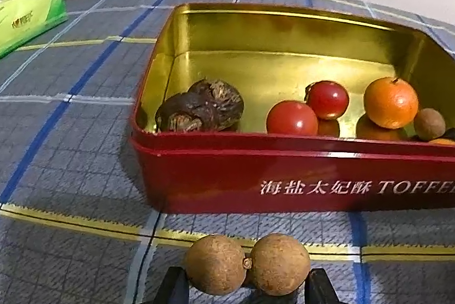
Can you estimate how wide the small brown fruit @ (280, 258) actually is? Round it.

2 cm.

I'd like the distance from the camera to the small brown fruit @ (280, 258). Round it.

11 cm.

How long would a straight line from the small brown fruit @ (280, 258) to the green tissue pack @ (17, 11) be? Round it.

40 cm.

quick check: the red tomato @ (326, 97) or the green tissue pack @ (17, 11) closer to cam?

The red tomato.

